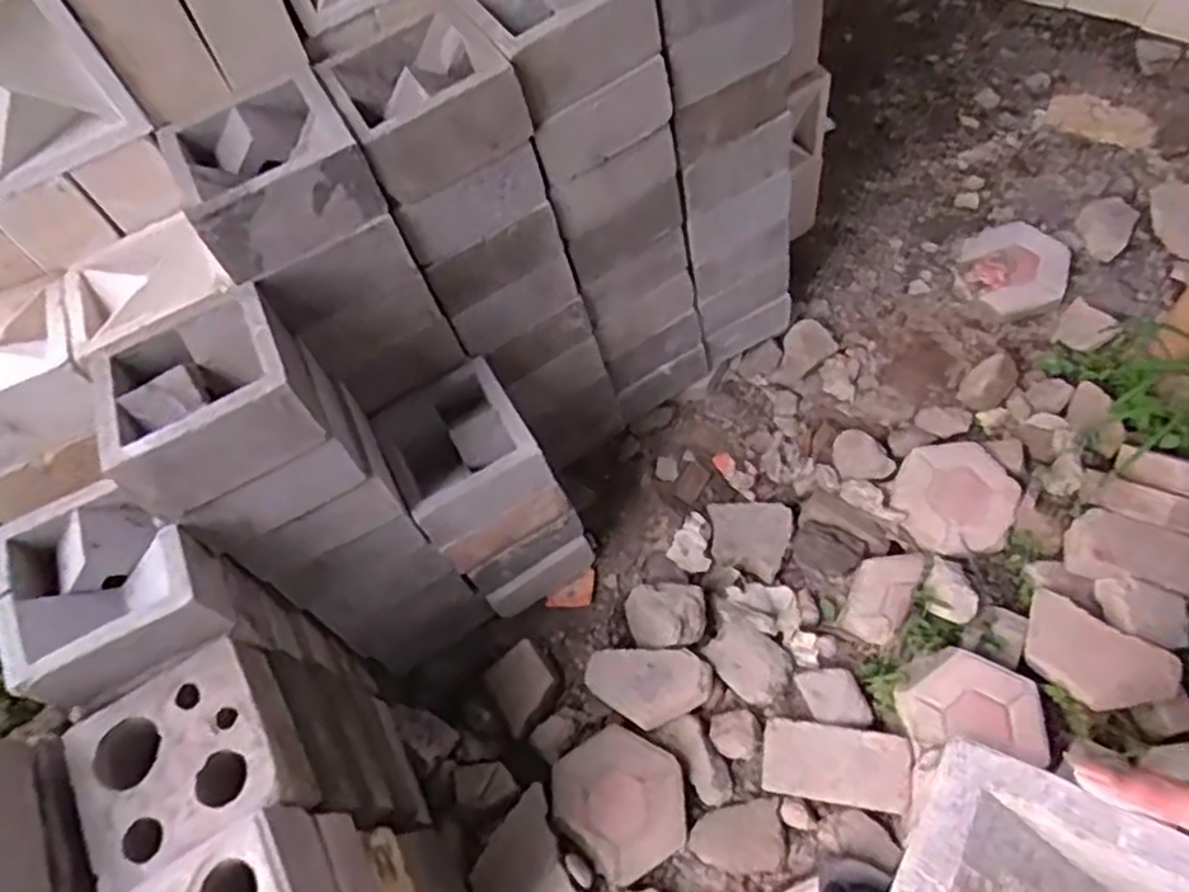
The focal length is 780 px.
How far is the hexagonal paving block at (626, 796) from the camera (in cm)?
118.9
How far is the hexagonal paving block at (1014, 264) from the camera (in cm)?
161.2
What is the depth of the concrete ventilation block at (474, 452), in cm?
115.7
